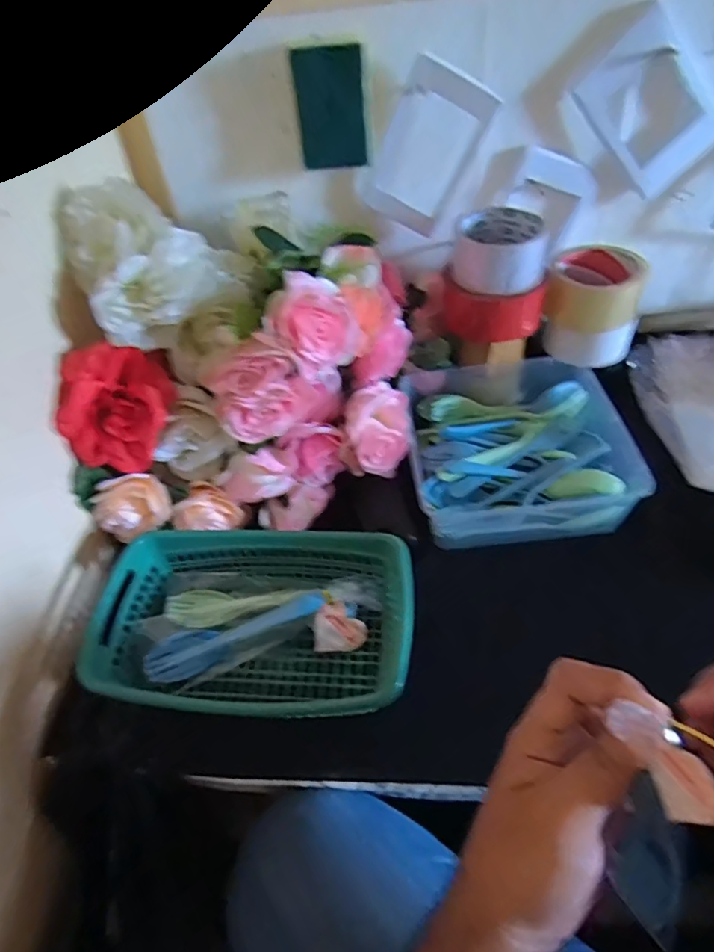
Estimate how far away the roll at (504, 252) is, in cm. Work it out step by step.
Edges: (449, 259), (548, 259)
True size ≈ 10.0 cm
Size in the image = 548 - 449 = 99 px
Focal length ≈ 550 px
Depth = focal length * true size / size in the image = 550 * 10.0 / 99 = 55.6 cm
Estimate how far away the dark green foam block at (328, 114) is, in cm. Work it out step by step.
Edges: (322, 44), (332, 169)
True size ≈ 11.7 cm
Size in the image = sqrt((332 - 322)^2 + (169 - 44)^2) = 125 px
Depth = focal length * true size / size in the image = 550 * 11.7 / 125 = 51.5 cm
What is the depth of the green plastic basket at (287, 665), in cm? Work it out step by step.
Edges: (88, 623), (413, 629)
True size ≈ 26.8 cm
Size in the image = sqrt((413 - 88)^2 + (629 - 623)^2) = 325 px
Depth = focal length * true size / size in the image = 550 * 26.8 / 325 = 45.4 cm
